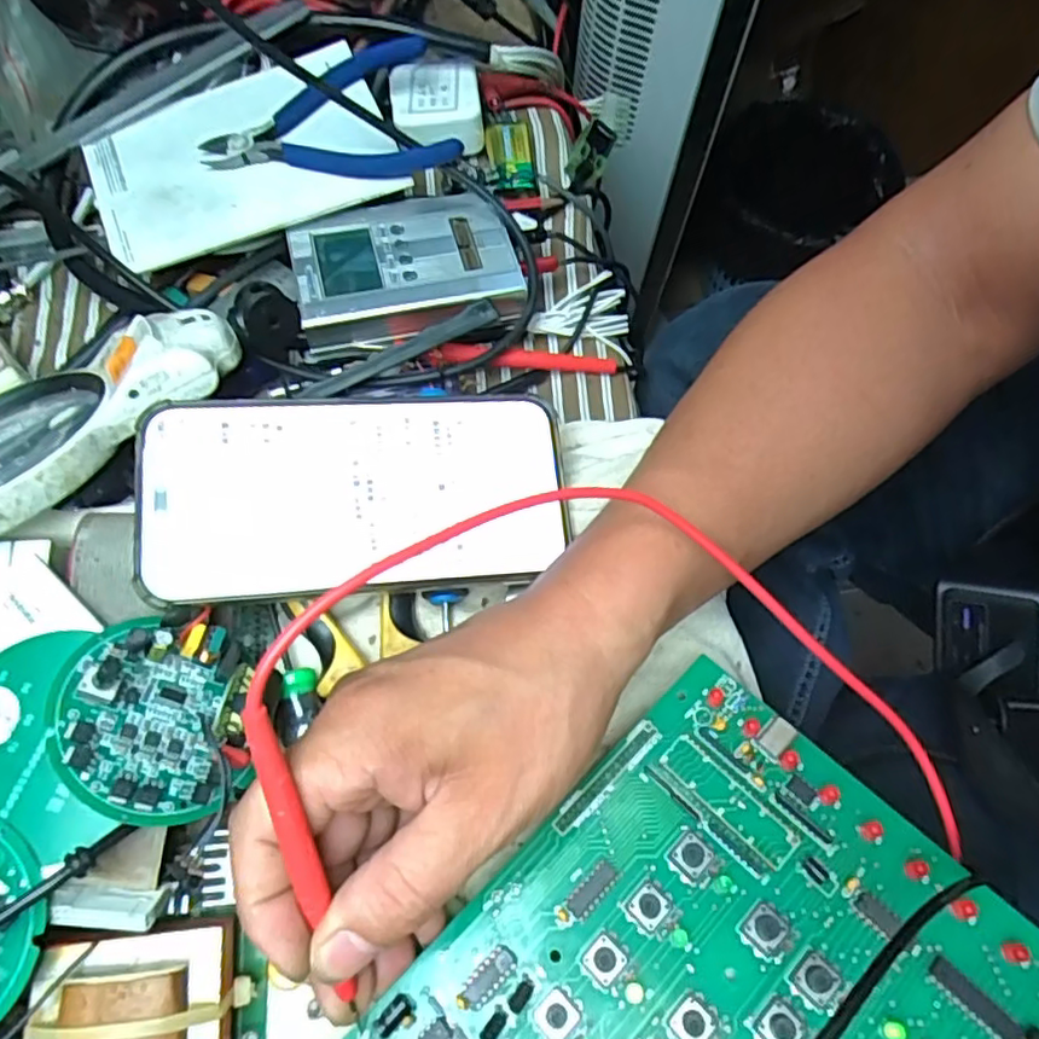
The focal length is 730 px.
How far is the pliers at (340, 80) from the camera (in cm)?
34.0
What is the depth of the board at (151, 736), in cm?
24.6
